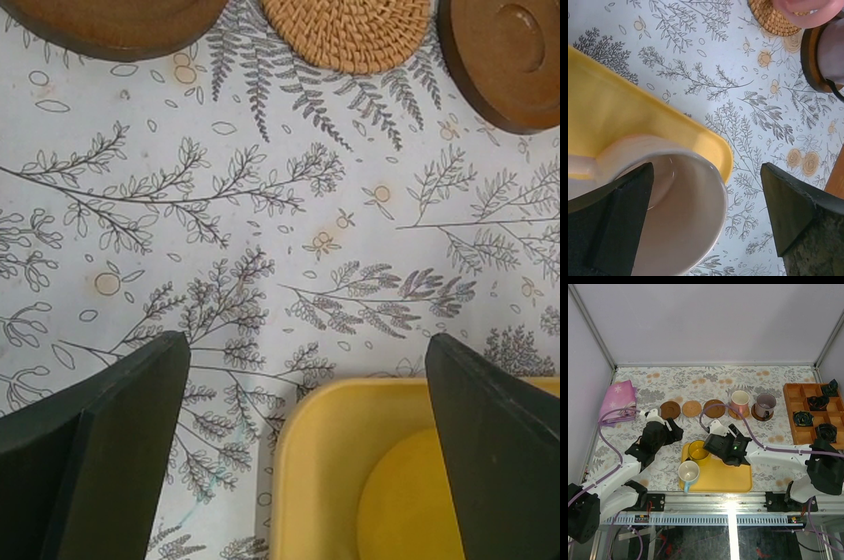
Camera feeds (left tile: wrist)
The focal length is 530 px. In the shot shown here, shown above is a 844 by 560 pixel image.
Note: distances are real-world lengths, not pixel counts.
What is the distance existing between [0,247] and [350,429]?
0.159m

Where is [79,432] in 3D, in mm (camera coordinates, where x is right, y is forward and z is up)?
(-31, 84, -24)

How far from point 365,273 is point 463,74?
0.123m

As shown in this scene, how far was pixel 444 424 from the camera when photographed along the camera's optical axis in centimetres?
12.7

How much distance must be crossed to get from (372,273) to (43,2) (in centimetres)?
17.2

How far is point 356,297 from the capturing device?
0.816 feet

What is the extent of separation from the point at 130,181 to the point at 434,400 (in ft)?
0.472

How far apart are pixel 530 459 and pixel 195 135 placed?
0.612 ft

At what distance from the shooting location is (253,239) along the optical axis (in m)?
0.231

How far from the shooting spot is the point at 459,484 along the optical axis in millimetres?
115

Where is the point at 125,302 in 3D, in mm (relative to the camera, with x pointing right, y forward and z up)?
(-59, 209, -9)

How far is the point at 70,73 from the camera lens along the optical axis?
0.208 metres

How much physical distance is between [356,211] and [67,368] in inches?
5.60

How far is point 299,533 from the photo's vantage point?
8.89 inches

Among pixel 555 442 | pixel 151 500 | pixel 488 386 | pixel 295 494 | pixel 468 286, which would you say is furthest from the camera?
pixel 468 286

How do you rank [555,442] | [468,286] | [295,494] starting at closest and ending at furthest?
[555,442]
[295,494]
[468,286]

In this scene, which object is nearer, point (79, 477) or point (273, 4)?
point (79, 477)

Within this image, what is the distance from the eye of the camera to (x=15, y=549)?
0.067 metres

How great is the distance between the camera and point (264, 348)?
230 millimetres

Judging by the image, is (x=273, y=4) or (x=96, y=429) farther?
(x=273, y=4)

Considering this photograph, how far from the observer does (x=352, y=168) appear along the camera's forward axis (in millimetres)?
253

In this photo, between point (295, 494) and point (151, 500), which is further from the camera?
point (295, 494)

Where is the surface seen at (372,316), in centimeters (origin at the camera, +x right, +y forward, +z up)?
(4.4, 25.1, -1.7)
